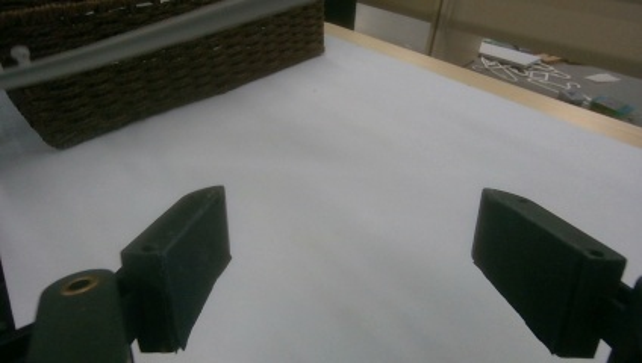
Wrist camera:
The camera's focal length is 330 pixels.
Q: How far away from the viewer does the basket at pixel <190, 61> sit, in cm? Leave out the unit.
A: 37.5
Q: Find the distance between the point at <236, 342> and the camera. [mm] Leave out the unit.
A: 192
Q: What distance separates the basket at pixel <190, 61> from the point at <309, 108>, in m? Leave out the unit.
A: 0.146
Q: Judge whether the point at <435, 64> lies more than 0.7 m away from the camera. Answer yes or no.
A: no
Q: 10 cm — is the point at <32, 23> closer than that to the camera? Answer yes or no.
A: no
